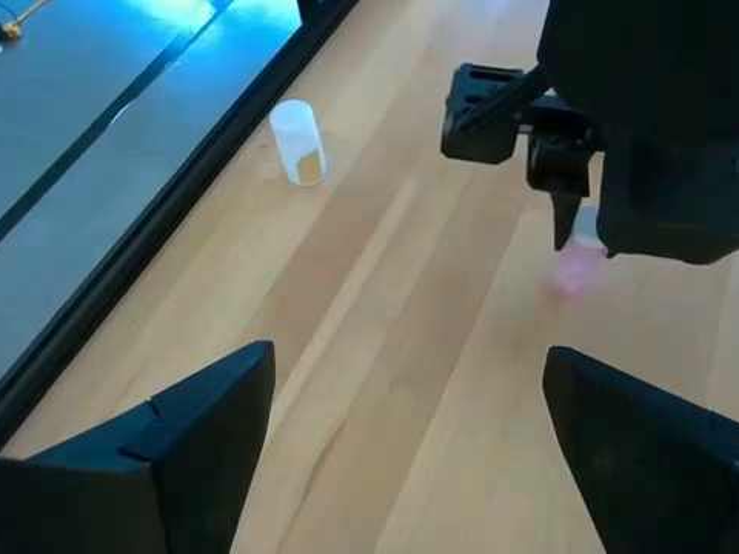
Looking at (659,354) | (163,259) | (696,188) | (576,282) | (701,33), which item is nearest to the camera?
(701,33)

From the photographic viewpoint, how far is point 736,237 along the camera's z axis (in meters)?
0.16

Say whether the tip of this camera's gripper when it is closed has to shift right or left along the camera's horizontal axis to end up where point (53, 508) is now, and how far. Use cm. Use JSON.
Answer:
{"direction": "left", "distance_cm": 3.5}

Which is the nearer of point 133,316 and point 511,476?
point 511,476

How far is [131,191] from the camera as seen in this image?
5.339 ft

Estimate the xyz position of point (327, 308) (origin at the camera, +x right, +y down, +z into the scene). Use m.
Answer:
(-0.030, 0.022, 0.349)

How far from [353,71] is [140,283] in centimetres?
27.3

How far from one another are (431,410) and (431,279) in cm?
9.3

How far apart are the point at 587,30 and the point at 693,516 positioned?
103 mm

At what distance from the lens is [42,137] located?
5.900ft

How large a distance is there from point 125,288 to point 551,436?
12.36 inches

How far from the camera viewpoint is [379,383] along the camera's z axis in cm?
31.9

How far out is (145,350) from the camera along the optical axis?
34.7 cm

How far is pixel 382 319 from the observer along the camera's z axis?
0.34 meters

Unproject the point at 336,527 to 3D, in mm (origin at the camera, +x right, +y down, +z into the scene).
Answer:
(-19, 142, 280)

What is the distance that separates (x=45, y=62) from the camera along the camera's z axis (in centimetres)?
203.0

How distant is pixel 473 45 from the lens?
0.47 m

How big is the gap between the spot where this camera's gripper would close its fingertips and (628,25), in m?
0.09

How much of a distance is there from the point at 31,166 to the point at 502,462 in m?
1.98

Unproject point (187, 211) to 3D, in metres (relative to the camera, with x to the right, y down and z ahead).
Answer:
(-0.148, -0.053, 0.404)

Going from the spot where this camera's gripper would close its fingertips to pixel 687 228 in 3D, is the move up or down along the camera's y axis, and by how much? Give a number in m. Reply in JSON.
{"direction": "up", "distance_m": 0.036}

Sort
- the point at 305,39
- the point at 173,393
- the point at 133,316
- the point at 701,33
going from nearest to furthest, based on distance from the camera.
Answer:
1. the point at 173,393
2. the point at 701,33
3. the point at 133,316
4. the point at 305,39

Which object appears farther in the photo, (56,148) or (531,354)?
(56,148)

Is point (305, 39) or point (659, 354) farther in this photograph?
point (305, 39)

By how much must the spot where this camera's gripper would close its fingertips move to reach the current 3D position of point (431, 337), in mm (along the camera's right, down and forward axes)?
(32, 20, 222)

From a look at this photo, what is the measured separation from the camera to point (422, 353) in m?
0.33

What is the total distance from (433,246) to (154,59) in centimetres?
202.1
